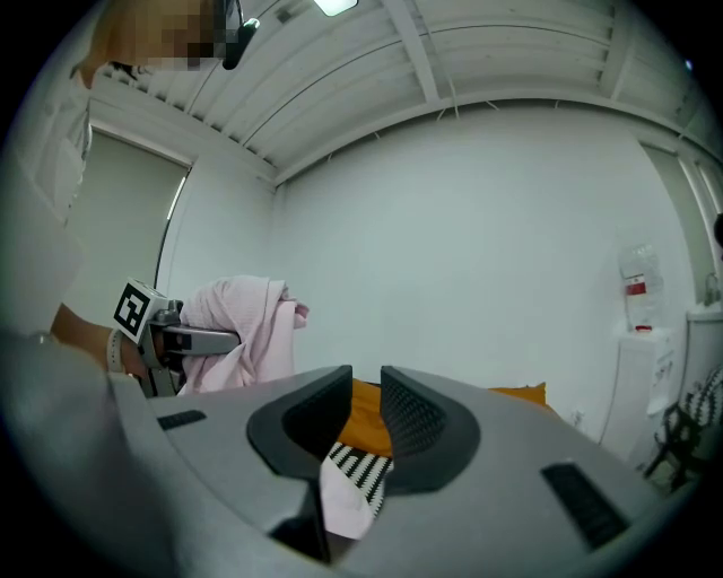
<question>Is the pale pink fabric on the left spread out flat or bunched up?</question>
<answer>The pale pink fabric is bunched up.</answer>
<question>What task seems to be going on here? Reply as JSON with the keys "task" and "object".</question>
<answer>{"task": "handling fabric with a gripper", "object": "pale pink cloth"}</answer>
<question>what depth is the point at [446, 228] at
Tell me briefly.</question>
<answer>Depth: 94.6 cm.</answer>
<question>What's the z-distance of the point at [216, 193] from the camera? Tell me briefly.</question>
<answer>Roughly 119.8 cm.</answer>
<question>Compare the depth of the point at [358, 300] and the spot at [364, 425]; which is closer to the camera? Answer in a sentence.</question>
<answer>The spot at [364, 425] is closest.</answer>
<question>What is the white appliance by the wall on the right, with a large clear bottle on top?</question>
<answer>It is a water dispenser.</answer>
